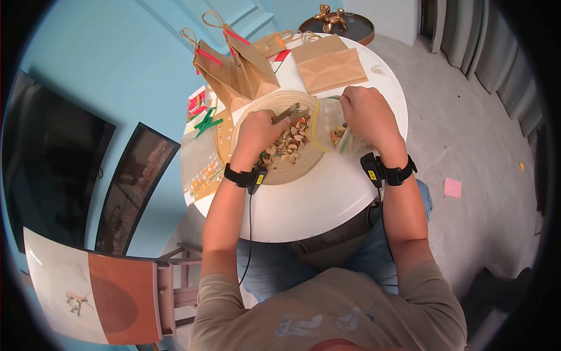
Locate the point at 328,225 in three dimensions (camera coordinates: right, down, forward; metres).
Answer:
(0.133, 0.132, 0.412)

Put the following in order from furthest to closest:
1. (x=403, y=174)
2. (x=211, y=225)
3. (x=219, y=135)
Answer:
1. (x=219, y=135)
2. (x=211, y=225)
3. (x=403, y=174)

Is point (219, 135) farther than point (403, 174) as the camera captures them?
Yes

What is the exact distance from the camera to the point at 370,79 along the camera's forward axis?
458 mm

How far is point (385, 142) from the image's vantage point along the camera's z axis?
23.9 centimetres

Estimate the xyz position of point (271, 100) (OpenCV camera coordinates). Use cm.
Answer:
(-0.7, -22.5, 54.7)

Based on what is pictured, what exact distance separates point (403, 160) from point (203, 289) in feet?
1.418

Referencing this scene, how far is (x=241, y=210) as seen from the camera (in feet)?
1.354

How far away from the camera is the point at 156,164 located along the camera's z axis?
41.31 inches

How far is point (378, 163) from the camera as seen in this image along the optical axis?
28.6cm

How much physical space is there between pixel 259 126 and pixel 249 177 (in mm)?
115

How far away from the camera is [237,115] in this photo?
25.20 inches

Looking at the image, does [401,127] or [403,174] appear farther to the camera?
[401,127]

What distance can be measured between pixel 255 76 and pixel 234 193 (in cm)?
41.8

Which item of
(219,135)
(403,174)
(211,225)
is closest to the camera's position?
(403,174)

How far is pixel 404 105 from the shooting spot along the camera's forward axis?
39.4cm

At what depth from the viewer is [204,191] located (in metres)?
0.592

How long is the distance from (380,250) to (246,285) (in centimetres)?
44.4

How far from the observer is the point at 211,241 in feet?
1.209

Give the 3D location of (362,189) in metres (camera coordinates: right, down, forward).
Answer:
(0.209, 0.044, 0.388)

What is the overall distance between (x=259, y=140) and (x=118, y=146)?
38.30 inches

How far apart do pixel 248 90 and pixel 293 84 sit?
0.167 metres
